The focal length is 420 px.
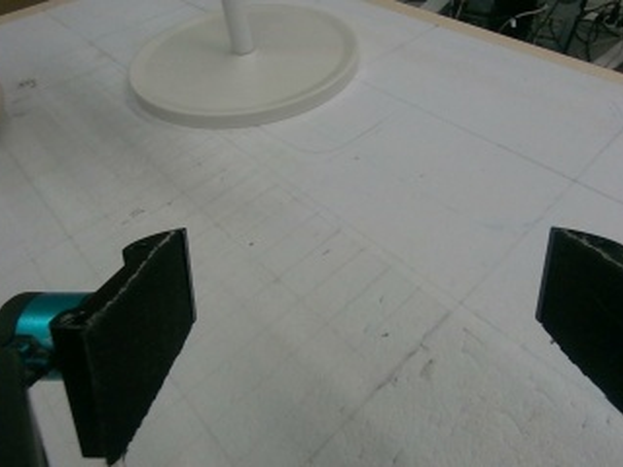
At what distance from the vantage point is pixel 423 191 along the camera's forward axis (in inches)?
10.35

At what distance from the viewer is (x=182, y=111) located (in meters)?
0.33

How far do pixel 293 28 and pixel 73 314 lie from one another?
0.40 meters

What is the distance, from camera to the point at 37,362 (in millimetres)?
67

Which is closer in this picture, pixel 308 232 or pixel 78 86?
pixel 308 232

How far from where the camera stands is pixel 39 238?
265 millimetres

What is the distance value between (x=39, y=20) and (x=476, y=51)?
1.649ft

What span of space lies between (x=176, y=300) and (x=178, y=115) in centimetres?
27.3

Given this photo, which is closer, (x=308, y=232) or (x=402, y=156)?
(x=308, y=232)

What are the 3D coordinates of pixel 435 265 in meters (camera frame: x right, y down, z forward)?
(0.066, 0.017, 0.225)

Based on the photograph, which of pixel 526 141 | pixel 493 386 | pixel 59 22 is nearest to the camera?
pixel 493 386

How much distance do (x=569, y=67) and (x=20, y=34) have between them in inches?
22.63

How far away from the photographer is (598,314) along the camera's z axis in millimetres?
78

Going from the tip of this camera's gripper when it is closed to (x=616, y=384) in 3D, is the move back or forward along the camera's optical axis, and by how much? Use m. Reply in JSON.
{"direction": "back", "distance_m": 0.037}

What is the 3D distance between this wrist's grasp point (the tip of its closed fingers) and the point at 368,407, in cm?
9.6

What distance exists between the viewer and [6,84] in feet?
1.34

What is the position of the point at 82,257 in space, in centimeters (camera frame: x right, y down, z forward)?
(-13.4, 1.4, 25.1)

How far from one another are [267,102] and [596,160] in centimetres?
23.3

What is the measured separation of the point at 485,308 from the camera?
20.5 centimetres

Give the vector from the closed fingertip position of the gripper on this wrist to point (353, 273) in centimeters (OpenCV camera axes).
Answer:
(1.1, 1.5, 11.4)

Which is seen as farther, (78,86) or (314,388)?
(78,86)

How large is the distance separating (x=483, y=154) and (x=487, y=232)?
7.1 cm

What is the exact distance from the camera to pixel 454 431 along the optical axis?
0.17 metres

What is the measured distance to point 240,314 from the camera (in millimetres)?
216

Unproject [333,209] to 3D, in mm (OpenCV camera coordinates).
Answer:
(14, -15, 260)

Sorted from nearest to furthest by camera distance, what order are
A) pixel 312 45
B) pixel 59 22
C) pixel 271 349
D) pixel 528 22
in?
pixel 271 349
pixel 312 45
pixel 59 22
pixel 528 22

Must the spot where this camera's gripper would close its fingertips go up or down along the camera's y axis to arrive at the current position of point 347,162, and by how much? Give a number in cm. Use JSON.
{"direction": "up", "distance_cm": 5.5}
